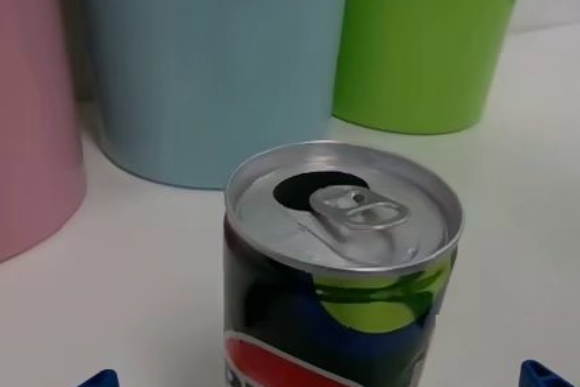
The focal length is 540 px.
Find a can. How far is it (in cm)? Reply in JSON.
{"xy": [339, 334], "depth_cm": 10.6}
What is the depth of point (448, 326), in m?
0.234
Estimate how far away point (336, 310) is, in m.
0.102
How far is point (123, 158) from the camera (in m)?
0.313
